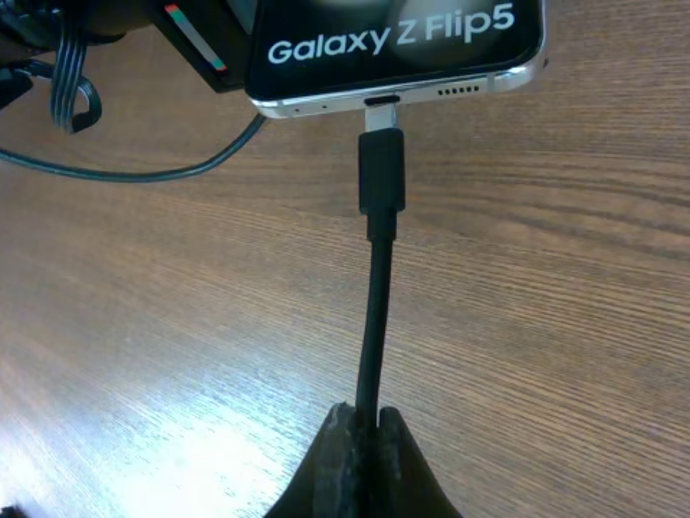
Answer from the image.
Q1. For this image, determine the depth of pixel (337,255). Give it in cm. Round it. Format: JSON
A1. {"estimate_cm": 28}

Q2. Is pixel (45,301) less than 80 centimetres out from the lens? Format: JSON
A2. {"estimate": true}

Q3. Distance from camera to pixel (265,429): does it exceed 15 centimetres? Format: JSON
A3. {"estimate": true}

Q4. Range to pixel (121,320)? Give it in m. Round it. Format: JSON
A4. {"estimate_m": 0.40}

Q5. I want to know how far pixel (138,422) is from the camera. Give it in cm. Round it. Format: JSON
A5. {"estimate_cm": 36}

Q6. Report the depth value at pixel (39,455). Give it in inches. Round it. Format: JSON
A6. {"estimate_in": 17}

